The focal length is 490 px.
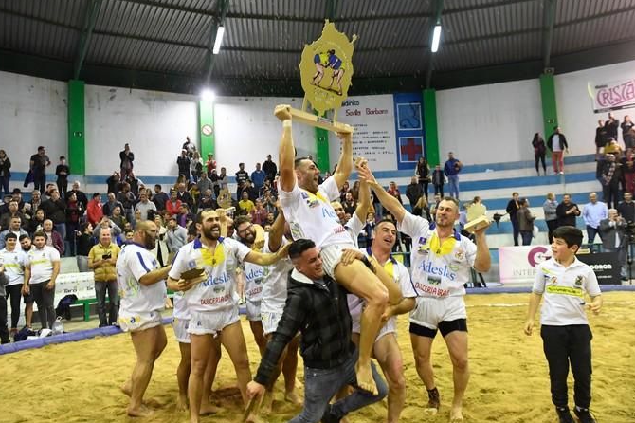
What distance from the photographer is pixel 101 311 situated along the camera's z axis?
407 inches

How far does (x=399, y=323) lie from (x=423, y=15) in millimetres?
16228

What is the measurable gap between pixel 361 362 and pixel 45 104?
21274mm

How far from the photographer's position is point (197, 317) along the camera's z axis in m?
4.89

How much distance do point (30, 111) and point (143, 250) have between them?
60.2ft

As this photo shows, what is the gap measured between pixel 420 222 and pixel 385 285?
1236 mm

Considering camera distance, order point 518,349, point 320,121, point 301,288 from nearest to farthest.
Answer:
point 301,288 < point 320,121 < point 518,349

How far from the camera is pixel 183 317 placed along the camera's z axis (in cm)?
536

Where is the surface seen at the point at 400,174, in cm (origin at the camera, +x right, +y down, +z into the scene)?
(411, -185, 2444)

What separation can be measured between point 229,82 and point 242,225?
19354 mm

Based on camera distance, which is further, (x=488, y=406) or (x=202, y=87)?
(x=202, y=87)

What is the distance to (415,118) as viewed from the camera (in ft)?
81.8

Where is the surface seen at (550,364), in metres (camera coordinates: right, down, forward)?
(2.16, 1.42, 4.59)

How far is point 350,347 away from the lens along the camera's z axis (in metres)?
3.98

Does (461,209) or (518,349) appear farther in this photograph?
(461,209)

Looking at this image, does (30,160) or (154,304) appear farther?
(30,160)

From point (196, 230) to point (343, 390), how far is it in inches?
94.2

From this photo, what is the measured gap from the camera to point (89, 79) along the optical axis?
71.3 ft

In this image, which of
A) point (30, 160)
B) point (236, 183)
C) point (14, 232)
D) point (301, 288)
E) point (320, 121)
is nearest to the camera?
point (301, 288)

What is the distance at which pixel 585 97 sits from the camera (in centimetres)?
2292

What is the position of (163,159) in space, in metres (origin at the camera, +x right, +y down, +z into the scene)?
(-7.08, -2.37, 22.63)

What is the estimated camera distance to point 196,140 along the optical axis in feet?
76.8

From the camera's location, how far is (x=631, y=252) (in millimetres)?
13962
